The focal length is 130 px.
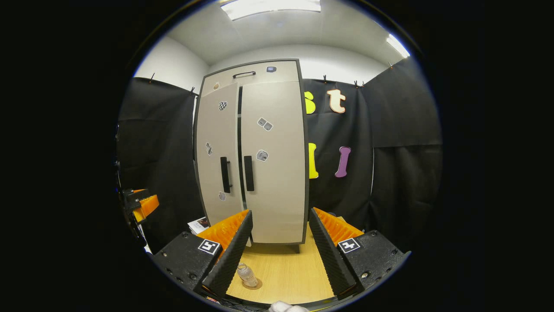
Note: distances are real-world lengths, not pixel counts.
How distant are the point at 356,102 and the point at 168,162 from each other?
1.636 metres

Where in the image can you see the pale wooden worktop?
[285,273]

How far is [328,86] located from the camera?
0.883 meters

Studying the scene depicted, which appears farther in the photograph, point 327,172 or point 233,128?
point 327,172

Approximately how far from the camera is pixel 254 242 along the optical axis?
51.5 cm

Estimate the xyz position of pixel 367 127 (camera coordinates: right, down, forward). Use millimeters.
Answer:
(808, -395, 907)

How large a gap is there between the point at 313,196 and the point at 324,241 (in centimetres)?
99.8

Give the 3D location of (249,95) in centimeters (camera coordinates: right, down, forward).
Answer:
(-10.9, -31.1, 43.1)

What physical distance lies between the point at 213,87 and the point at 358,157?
3.933 ft

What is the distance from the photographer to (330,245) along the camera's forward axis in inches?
2.91

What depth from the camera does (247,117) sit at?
44.0 centimetres

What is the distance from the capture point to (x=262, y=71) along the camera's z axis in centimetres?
44.5

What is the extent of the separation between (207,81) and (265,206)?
78.0 cm

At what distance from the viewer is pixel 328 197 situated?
1.035 meters

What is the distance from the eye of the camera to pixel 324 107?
92.1 centimetres

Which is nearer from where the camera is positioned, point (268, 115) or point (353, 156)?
point (268, 115)

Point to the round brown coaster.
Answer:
(254, 284)

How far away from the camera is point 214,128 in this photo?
1.556ft
